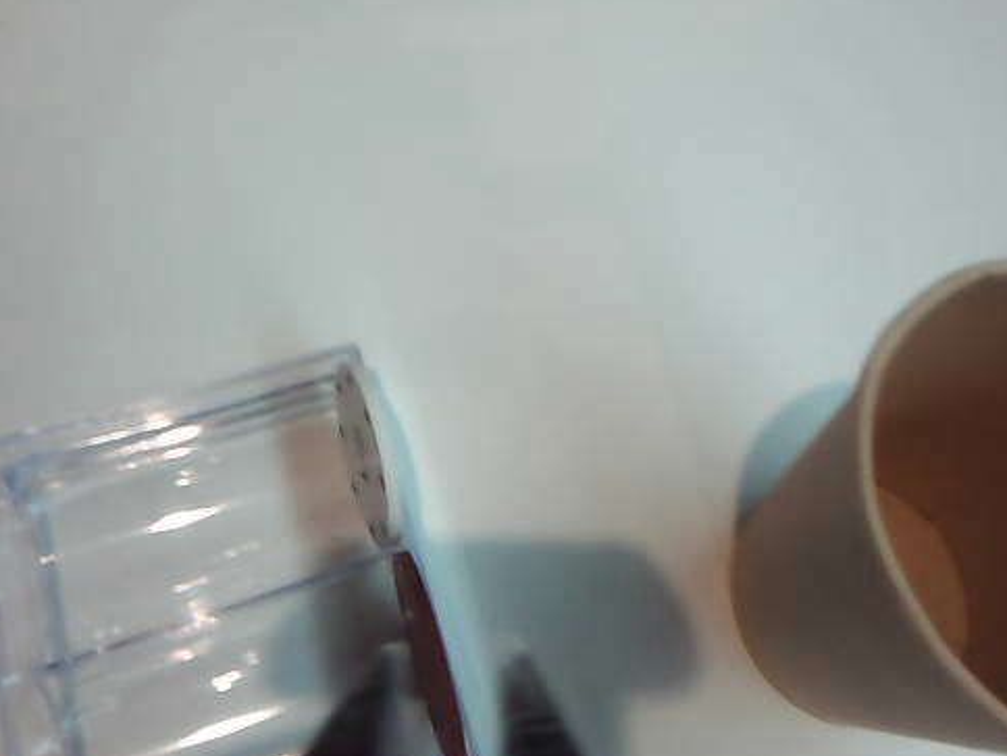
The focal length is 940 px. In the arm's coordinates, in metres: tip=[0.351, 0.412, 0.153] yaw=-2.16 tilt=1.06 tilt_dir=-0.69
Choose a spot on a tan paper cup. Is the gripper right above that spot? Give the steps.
Tan paper cup: at (968, 569)
Going straight down, the gripper lands at: (406, 722)
Offset right in the picture ≈ 0.120 m
Offset up in the picture ≈ 0.035 m
Picture right, in the arm's axes = (cos(yaw), sin(yaw)) = (cos(-2.16), sin(-2.16)) = (-0.556, -0.831)
Picture up, in the arm's axes = (-sin(yaw), cos(yaw)) = (0.831, -0.556)
Move = offset right × picture right + offset up × picture up = 0.120 × (-0.556, -0.831) + 0.035 × (0.831, -0.556) = (-0.038, -0.119) m
New position = tip + move = (0.351, 0.412) + (-0.038, -0.119) = (0.313, 0.293) m
Distance to move = √((-0.038)² + (-0.119)²) = 0.125 m
Lined up (within 0.02 m)? 0.125 ≥ 0.02, so no
